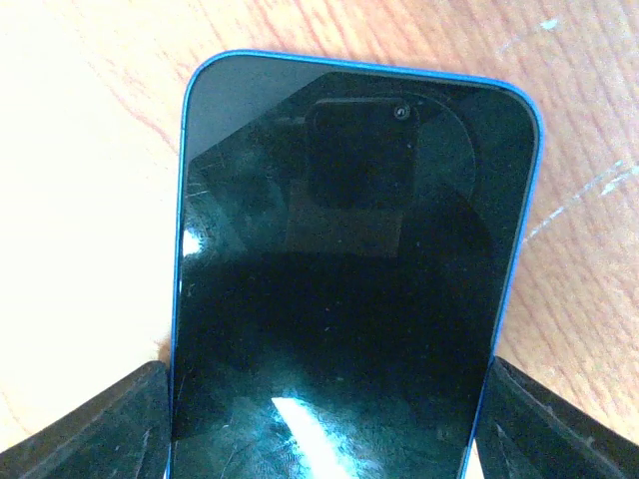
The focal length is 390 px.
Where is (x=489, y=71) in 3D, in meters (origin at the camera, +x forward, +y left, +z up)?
(0.083, -0.037, 0.036)

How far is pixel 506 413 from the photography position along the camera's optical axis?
0.257 feet

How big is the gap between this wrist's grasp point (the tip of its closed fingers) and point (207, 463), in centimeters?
3.5

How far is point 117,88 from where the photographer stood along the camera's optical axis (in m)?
0.083

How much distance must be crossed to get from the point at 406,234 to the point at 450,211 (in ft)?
0.034

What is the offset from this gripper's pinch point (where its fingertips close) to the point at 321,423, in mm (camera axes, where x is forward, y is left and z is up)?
(-2, 0, -9)

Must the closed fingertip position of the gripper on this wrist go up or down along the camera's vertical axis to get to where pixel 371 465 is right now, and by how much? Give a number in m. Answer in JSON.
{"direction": "down", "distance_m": 0.021}

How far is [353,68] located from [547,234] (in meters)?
0.058

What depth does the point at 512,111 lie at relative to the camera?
7.9cm

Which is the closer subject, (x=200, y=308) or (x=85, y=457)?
(x=85, y=457)

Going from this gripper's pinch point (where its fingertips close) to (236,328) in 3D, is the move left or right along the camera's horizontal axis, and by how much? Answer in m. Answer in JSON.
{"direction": "left", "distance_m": 0.020}

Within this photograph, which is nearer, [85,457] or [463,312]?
[85,457]

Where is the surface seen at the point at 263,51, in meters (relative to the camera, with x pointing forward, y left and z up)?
(0.078, 0.011, 0.038)

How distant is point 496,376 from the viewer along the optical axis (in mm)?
83

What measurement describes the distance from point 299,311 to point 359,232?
2.2 cm

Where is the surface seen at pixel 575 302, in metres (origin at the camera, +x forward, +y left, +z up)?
(0.094, -0.063, -0.015)

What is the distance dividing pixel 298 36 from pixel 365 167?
31 mm

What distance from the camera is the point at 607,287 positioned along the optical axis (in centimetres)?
9.3

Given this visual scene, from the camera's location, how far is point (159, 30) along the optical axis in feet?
0.266

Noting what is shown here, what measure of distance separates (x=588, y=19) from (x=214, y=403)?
4.67 inches

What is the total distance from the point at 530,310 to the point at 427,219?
3.7cm

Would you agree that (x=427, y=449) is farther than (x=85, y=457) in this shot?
Yes

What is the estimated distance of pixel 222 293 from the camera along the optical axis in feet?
0.285

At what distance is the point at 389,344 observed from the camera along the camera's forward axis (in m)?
0.089

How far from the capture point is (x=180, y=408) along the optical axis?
0.306 feet
